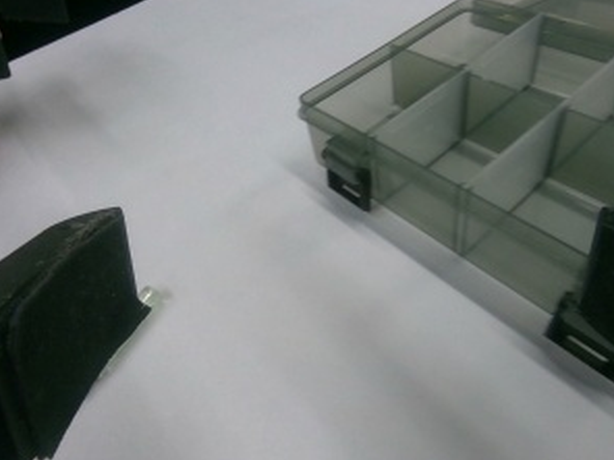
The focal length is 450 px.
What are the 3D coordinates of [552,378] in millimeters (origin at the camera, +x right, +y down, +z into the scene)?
(84, 51, 150)

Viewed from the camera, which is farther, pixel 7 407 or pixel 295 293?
pixel 295 293

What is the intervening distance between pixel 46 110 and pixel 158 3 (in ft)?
0.59

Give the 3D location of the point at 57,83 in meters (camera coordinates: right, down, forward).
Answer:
(-0.206, -0.121, 0.378)

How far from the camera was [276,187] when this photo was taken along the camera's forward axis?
0.792ft

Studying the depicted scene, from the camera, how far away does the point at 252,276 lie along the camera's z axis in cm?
20.6

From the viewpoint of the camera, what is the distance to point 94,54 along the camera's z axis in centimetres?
40.1

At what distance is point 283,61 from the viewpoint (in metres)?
0.33

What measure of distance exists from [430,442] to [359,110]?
0.549 feet

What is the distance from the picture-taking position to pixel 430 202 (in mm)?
177

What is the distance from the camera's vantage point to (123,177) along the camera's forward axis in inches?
10.85

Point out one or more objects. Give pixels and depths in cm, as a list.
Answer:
- box (527, 137): 17.0 cm

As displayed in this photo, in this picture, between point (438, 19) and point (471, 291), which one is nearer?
point (471, 291)

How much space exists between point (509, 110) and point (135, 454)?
0.680 ft

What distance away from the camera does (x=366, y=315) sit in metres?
0.18

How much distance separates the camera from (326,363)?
0.562ft

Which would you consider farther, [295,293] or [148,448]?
[295,293]

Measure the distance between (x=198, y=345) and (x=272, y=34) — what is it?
0.27m
